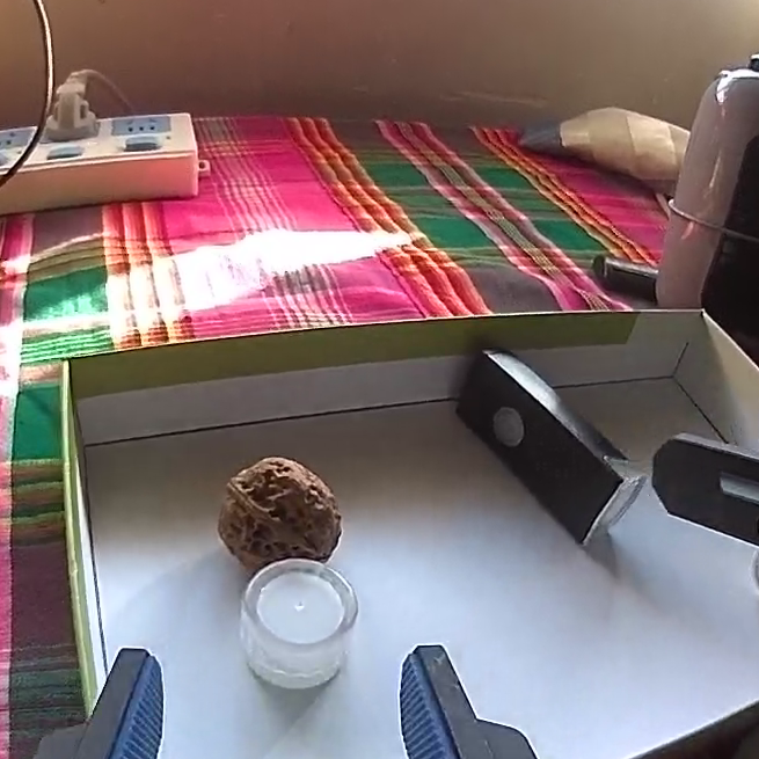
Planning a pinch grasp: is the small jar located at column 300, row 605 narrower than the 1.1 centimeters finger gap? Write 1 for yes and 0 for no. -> 0
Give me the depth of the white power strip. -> About 33.6 centimeters.
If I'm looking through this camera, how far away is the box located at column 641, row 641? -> About 18.1 centimeters.
